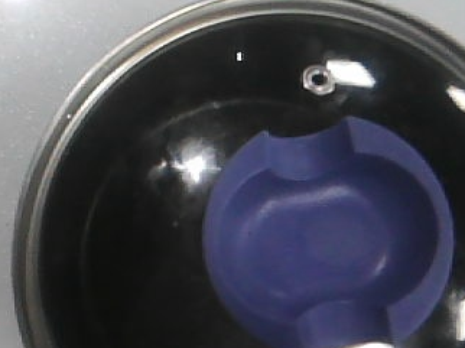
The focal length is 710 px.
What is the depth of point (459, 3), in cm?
32.0
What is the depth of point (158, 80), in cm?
22.2
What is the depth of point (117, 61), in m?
0.223
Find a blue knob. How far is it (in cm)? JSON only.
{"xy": [331, 240], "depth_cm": 17.4}
